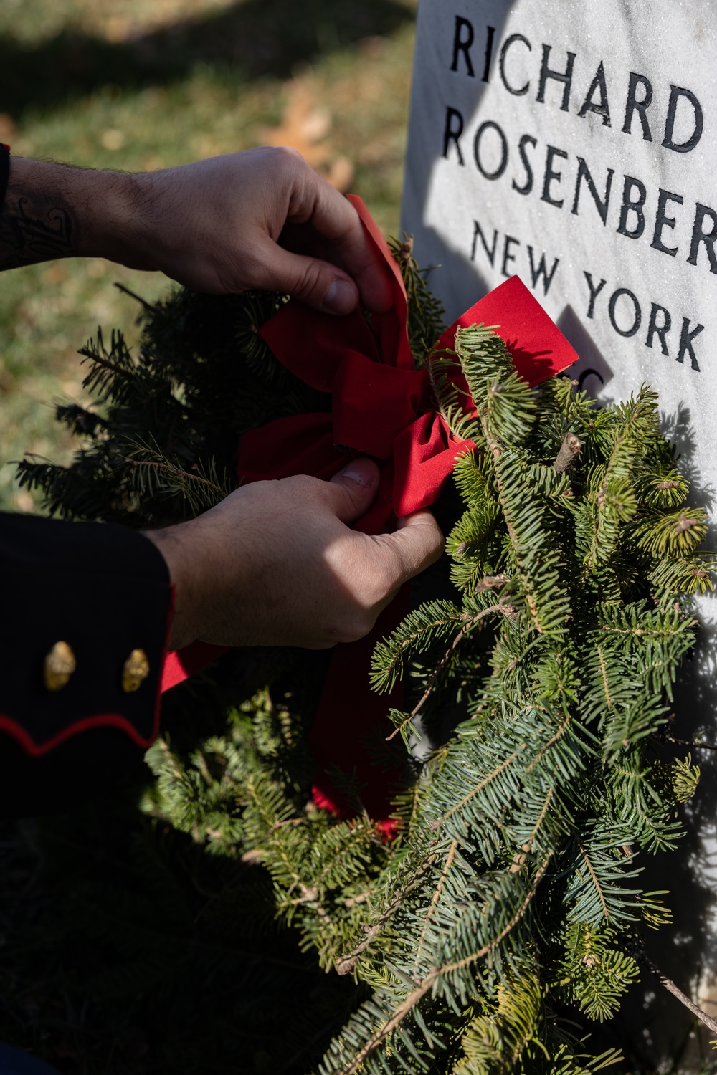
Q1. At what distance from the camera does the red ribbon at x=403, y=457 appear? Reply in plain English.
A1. It's about 778 millimeters away.

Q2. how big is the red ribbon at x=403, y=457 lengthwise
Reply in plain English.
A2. About 390 millimeters.

